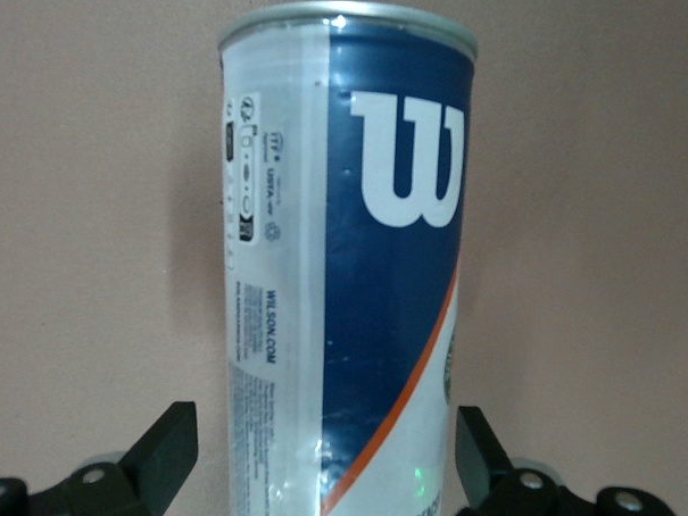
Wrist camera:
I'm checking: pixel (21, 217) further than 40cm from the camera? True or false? False.
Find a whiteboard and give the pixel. I can't answer that: there isn't a whiteboard in the photo.
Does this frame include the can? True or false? True.
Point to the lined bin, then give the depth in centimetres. I don't see a lined bin.
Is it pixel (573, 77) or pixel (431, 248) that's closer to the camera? Pixel (431, 248).
